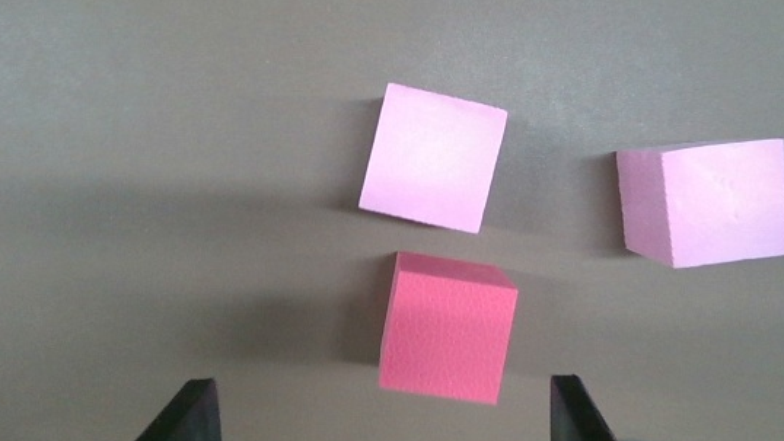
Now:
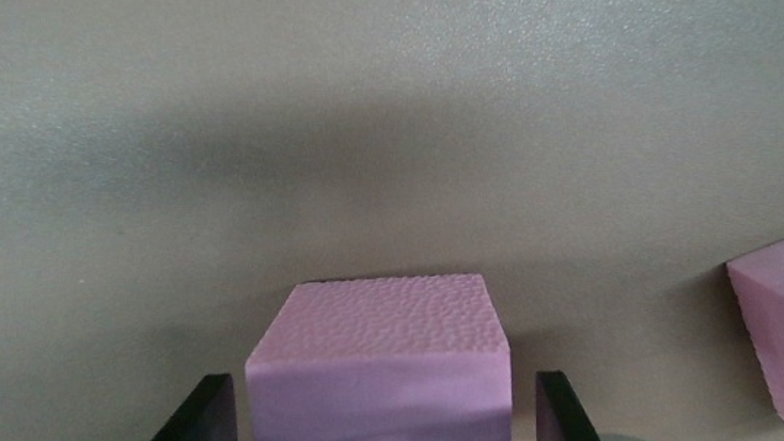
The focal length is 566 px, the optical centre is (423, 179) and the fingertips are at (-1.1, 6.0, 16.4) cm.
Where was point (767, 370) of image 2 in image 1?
[625, 224]
